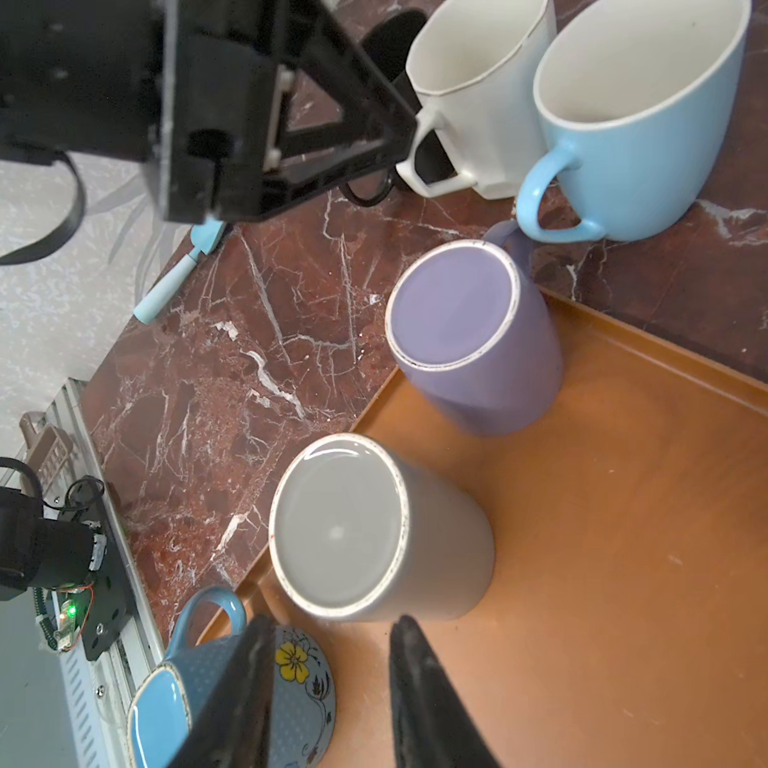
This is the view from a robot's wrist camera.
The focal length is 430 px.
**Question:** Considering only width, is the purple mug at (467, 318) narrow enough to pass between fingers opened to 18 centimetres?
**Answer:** Yes.

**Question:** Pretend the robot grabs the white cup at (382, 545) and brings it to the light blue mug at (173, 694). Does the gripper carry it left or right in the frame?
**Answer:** Left.

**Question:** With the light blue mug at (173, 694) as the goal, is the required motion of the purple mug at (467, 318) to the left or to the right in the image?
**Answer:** Left.

